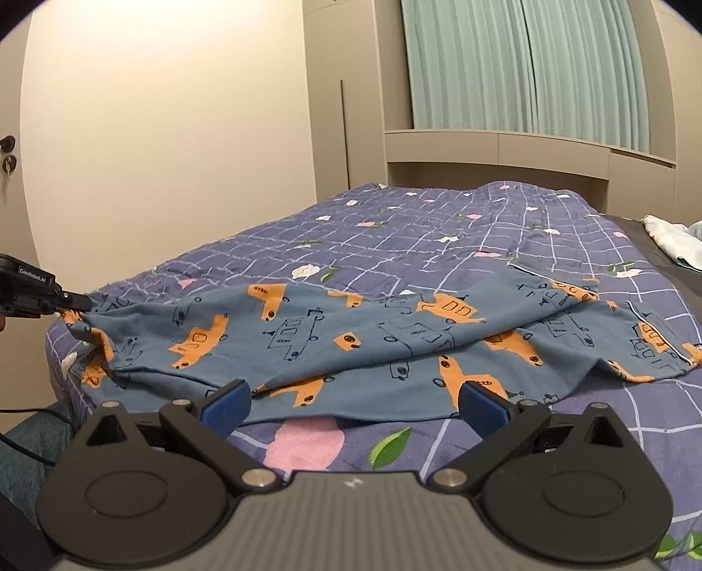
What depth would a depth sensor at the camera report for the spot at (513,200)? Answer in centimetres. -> 95.3 cm
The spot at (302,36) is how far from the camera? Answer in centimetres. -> 173.0 cm
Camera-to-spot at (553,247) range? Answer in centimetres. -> 51.6 cm
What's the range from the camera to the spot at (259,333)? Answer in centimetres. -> 31.7 cm
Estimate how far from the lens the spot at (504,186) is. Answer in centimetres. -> 114.3 cm
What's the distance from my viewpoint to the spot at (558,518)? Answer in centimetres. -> 3.8 cm
